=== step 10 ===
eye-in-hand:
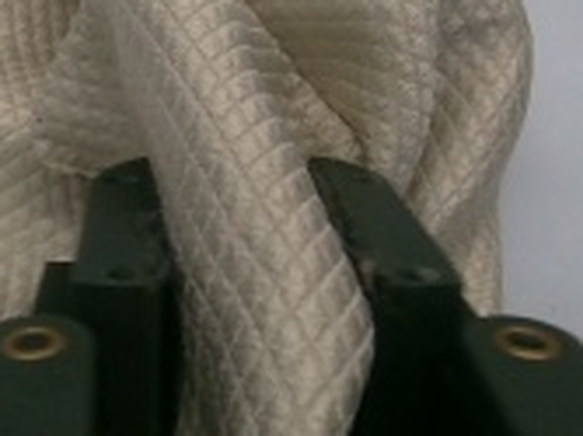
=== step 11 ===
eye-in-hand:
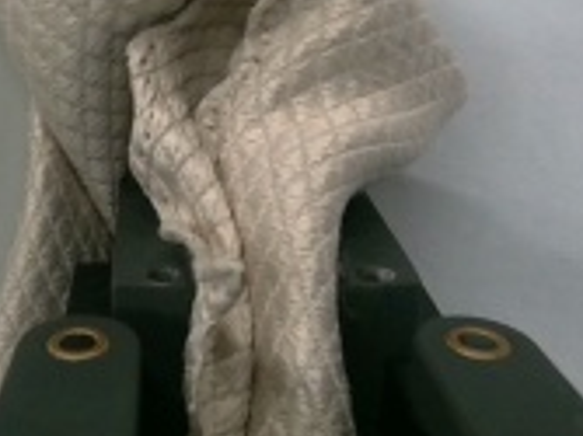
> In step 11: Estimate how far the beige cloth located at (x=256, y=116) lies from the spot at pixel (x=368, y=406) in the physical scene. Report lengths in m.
About 0.03m.
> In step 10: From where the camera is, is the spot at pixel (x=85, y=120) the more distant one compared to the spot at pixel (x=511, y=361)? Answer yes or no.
yes
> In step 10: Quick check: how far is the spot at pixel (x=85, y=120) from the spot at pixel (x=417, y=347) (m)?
Approximately 0.05m.
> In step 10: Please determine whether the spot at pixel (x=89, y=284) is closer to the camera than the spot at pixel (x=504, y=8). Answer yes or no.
yes
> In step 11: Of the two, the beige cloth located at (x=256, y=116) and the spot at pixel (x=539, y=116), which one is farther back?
the spot at pixel (x=539, y=116)
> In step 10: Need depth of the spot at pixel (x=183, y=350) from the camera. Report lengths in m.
The depth is 0.08m.
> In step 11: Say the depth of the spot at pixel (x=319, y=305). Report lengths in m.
It's roughly 0.08m from the lens.
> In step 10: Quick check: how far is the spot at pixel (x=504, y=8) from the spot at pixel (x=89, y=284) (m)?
0.07m
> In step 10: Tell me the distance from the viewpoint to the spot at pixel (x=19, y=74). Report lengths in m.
Somewhere near 0.11m.
